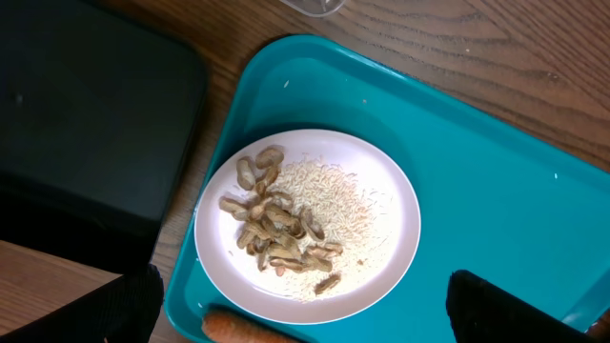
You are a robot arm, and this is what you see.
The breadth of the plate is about 18 cm.
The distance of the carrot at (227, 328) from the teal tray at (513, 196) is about 29 cm.
